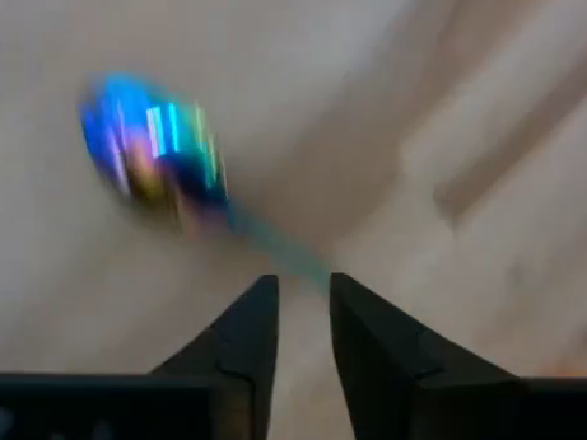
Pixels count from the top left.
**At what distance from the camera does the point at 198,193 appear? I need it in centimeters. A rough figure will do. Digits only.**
14

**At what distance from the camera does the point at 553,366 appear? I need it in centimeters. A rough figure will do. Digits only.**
20

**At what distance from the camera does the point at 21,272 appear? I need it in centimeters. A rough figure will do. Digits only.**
14

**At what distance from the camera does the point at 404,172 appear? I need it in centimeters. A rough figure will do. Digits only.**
16

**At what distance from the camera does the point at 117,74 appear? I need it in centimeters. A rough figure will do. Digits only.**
13

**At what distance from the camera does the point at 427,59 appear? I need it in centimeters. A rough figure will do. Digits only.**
16

